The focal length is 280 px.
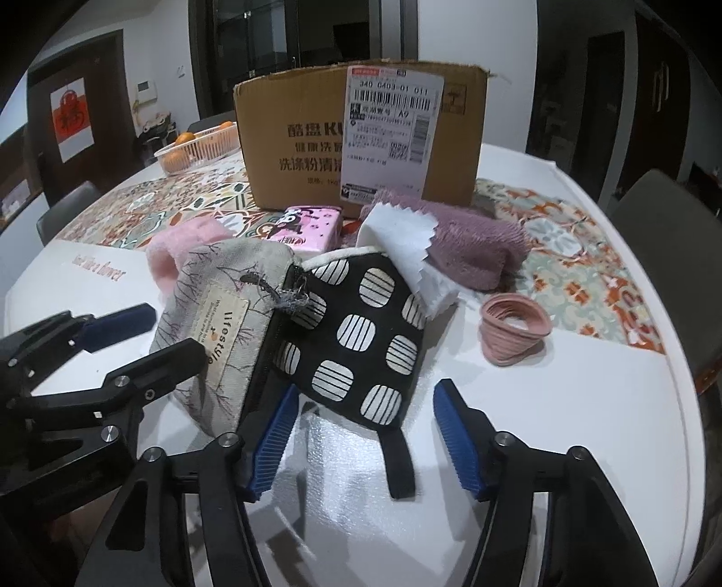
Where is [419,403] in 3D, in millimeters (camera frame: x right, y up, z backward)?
(27, -47, -133)

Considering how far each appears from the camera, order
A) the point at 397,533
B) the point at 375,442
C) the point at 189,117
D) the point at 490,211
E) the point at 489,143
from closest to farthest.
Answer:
1. the point at 397,533
2. the point at 375,442
3. the point at 490,211
4. the point at 489,143
5. the point at 189,117

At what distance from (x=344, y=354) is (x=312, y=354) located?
1.4cm

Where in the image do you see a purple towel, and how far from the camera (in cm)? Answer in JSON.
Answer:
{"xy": [469, 244], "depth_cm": 16.4}

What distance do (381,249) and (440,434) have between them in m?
0.094

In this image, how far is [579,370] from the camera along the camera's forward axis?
138mm

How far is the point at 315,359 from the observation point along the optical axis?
0.119m

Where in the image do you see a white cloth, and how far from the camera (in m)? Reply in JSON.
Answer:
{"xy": [397, 239], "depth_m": 0.119}

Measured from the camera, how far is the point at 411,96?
0.155m

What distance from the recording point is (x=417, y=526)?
0.092m

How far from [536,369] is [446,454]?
7.7 cm

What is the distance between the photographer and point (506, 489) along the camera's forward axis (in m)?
0.054

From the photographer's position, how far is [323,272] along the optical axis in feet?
0.411

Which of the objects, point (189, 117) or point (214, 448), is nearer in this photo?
point (214, 448)

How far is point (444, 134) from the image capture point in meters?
0.169

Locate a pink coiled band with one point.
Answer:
[514,325]

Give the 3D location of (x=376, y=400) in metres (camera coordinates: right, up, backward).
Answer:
(0.005, -0.039, -0.116)

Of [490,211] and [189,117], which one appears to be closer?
[490,211]

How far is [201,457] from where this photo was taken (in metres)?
0.063

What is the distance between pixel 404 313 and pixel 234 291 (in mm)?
82
